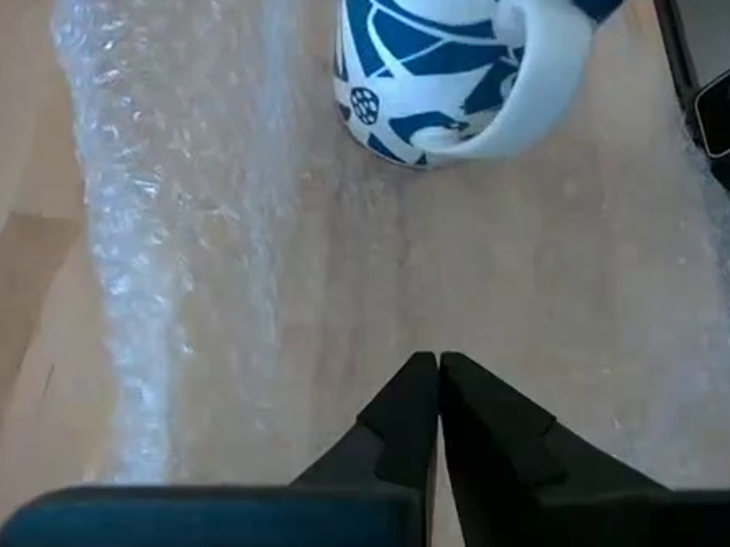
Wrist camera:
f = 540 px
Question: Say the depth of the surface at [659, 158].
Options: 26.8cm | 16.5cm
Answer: 26.8cm

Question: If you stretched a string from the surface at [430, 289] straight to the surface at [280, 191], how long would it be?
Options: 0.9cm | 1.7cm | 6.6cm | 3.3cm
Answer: 6.6cm

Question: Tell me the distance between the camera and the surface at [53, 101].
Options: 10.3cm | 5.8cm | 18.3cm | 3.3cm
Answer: 18.3cm

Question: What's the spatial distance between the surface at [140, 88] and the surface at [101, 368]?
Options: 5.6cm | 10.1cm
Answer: 10.1cm

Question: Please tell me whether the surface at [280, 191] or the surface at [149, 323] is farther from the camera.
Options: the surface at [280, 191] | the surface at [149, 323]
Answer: the surface at [280, 191]

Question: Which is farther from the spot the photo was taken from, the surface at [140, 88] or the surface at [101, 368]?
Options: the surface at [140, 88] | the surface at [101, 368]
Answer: the surface at [140, 88]

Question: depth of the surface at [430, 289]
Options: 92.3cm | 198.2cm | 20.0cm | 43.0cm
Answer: 20.0cm

